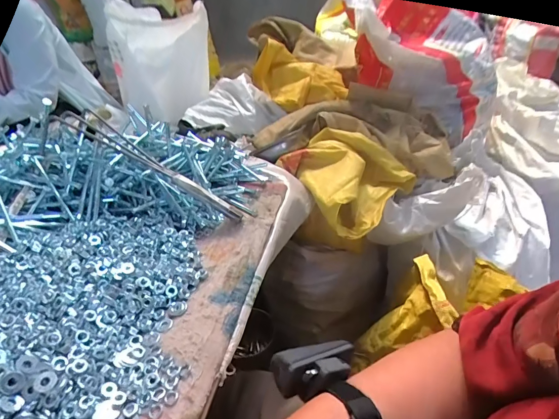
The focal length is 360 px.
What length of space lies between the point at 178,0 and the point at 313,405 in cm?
217.0

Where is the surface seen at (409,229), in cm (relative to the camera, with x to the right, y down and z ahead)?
(25.6, 3.9, 71.0)

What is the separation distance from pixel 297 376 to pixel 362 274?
595mm

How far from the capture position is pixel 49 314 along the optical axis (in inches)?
14.86

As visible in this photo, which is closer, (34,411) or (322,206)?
(34,411)

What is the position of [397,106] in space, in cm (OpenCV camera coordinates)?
(29.9, -26.2, 91.2)

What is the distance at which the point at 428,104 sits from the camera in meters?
0.91

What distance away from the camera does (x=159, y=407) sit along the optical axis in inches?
13.28

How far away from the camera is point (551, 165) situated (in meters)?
0.96

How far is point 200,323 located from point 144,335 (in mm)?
62

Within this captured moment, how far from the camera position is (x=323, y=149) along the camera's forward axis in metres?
0.68

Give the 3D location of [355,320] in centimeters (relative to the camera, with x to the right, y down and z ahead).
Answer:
(19.0, 27.6, 89.3)

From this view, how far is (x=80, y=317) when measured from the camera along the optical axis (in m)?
0.39

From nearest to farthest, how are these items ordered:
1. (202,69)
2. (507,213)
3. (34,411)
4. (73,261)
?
(34,411)
(73,261)
(507,213)
(202,69)

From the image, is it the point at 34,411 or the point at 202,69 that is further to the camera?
the point at 202,69

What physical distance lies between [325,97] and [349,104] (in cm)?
16.5

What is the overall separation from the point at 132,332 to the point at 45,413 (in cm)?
10.0

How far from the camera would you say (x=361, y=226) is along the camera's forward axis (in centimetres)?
62.0

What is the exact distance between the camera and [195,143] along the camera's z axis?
0.64 m

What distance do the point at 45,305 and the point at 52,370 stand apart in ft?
0.24

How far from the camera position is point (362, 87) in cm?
76.6

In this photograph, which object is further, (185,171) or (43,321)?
(185,171)

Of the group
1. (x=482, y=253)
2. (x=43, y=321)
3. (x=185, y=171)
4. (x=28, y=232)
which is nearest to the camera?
(x=43, y=321)
